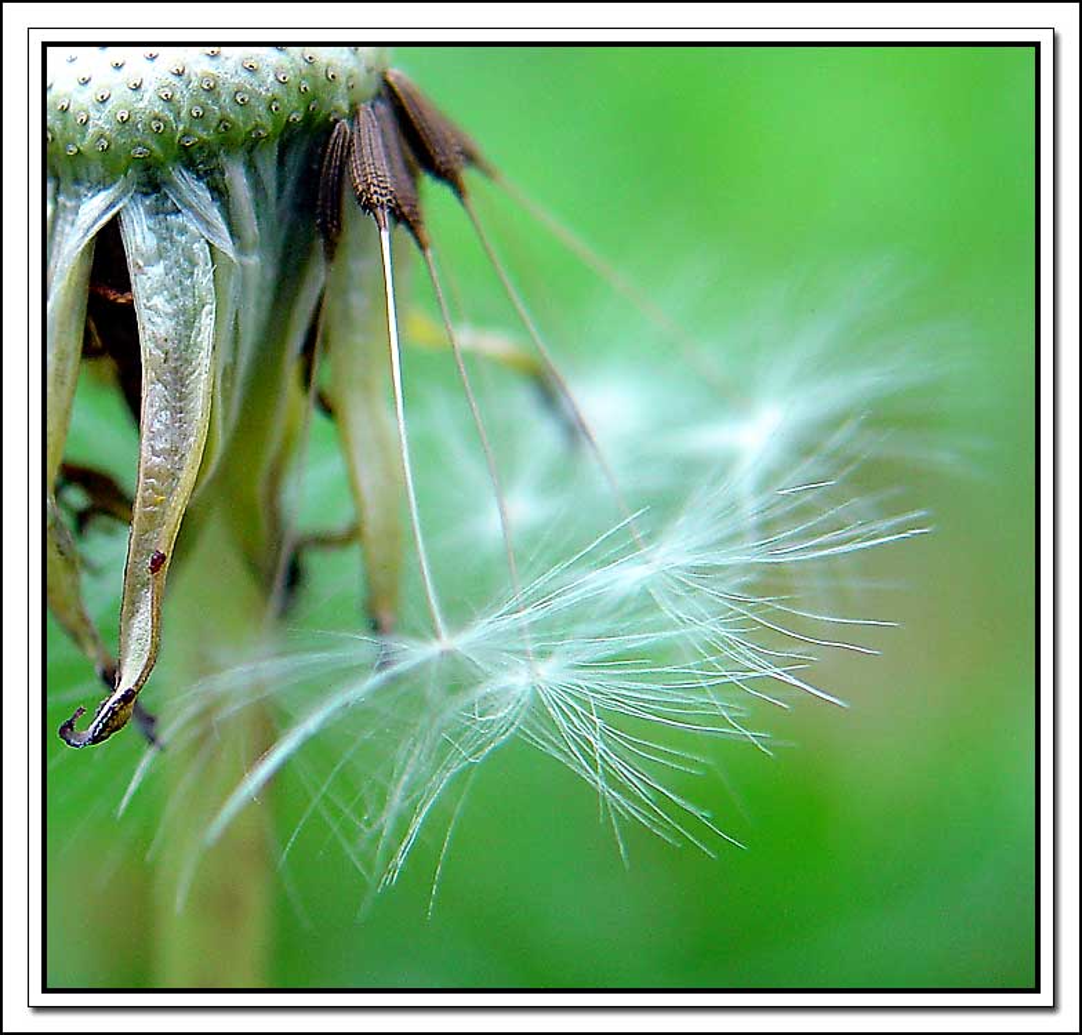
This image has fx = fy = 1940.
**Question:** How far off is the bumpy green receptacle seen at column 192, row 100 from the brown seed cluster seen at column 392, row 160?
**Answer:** Best guess: 0.005 metres.

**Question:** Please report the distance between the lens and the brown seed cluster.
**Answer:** Around 0.048 metres.

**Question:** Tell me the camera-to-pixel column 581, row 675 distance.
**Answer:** Somewhere near 0.053 metres.

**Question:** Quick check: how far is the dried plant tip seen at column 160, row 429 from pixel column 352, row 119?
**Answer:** 0.009 metres

